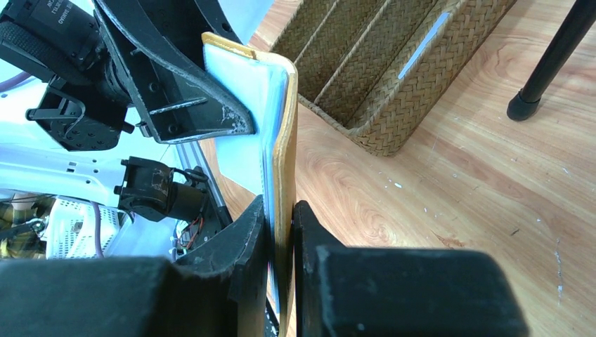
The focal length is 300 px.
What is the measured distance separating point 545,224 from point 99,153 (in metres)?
0.534

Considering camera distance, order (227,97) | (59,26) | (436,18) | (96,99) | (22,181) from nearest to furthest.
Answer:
1. (227,97)
2. (59,26)
3. (96,99)
4. (436,18)
5. (22,181)

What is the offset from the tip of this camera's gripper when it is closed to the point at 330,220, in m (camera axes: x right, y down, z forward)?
(0.047, 0.045, 0.201)

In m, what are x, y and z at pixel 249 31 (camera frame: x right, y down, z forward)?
(-0.103, -0.310, 0.690)

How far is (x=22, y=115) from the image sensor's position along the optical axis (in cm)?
29.2

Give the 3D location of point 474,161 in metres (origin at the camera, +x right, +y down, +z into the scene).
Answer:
(0.157, -0.004, 0.261)

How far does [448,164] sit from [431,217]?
5.2cm

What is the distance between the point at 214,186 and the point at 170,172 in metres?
0.087

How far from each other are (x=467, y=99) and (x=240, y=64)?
0.232m

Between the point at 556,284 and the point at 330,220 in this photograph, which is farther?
the point at 330,220

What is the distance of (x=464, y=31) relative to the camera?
0.268 metres

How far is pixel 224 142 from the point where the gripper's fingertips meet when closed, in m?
0.067

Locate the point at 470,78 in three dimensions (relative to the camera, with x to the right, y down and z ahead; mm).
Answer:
(169, -85, 288)

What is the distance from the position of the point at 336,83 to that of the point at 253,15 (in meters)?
0.443

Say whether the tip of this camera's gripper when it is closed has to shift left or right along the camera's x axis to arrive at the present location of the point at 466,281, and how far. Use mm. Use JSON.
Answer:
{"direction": "right", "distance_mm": 24}

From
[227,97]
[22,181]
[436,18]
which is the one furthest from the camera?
[22,181]

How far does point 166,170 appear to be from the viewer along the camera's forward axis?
0.493 metres

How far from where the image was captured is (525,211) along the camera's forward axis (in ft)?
0.737

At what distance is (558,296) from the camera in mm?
198

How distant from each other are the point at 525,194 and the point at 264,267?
0.719ft

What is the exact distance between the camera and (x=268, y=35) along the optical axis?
0.618 meters

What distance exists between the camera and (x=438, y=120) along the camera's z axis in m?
0.298

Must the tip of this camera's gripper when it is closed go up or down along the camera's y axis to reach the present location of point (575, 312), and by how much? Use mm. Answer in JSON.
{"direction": "down", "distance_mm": 75}

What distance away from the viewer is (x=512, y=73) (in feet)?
0.865

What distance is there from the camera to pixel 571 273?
19.7 cm

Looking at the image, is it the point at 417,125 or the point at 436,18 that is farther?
the point at 436,18
